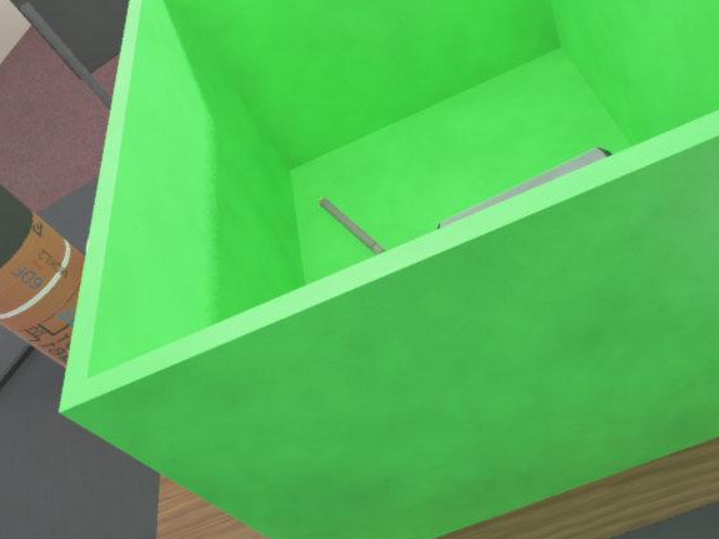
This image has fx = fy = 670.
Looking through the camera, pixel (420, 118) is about 24.9 in away.
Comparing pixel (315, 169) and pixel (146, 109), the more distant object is pixel (315, 169).
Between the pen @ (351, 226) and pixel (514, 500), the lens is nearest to pixel (514, 500).
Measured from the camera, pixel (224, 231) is 17.3 in away.
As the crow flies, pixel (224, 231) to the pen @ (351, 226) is 5.9 in.
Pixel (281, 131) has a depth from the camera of 25.0 in.
